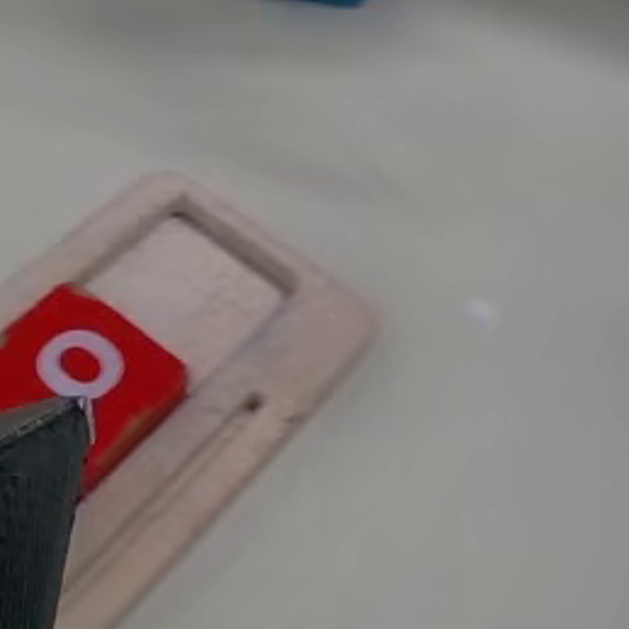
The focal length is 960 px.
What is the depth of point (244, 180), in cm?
21.4
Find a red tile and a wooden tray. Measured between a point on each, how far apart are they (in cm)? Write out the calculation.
Red tile: at (71, 346), depth ≈ 17.6 cm
Wooden tray: at (265, 333), depth ≈ 19.2 cm
Offset across the image ≈ 3.5 cm
Depth offset = 19.2 - 17.6 = 1.6 cm
Straight-line distance = sqrt(offset across the image^2 + depth offset^2) = sqrt(3.5^2 + 1.6^2) = 3.8 cm
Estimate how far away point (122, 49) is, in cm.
23.0
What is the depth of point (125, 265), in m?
0.20
